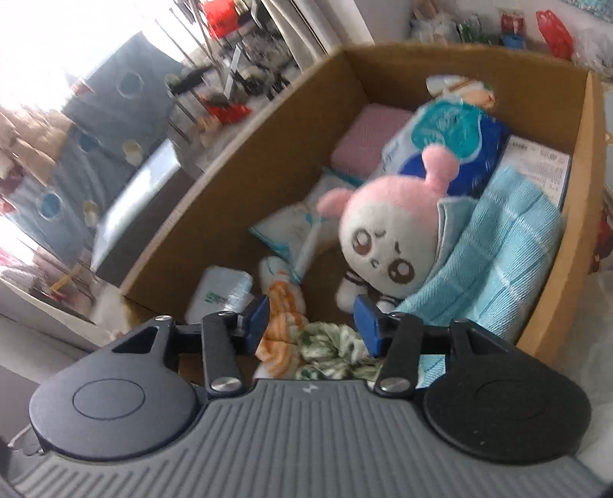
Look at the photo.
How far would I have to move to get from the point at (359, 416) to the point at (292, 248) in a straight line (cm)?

Estimated: 23.5 cm.

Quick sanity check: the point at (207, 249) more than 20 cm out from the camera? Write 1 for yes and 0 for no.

1

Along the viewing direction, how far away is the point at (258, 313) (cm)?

That's 10.5 cm.

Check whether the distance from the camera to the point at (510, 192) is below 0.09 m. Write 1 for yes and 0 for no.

0

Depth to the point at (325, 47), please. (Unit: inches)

It's about 58.1 in away.

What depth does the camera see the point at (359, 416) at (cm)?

Looks like 4.8 cm.

